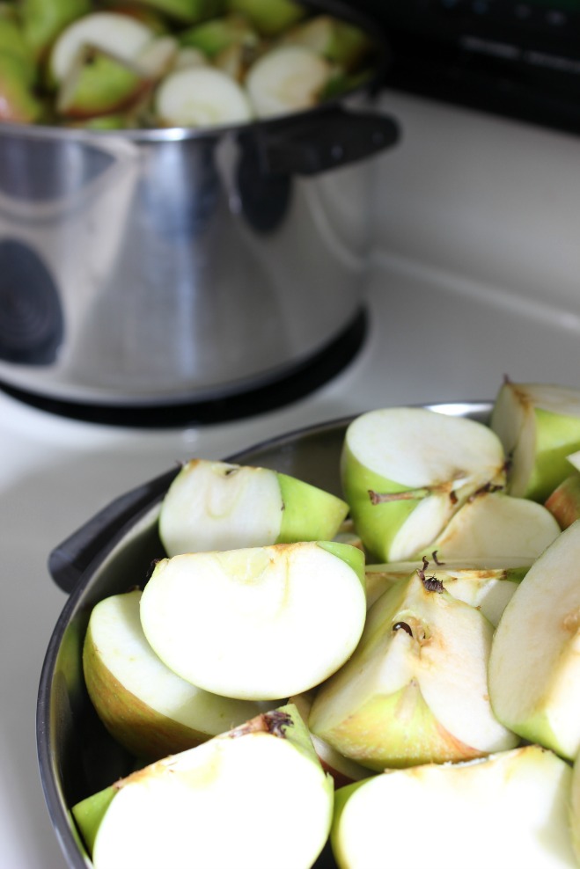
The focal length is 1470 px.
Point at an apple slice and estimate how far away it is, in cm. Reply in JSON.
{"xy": [257, 617], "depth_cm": 43.8}
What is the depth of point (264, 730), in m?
0.41
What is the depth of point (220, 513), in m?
0.49
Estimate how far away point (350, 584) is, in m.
0.44
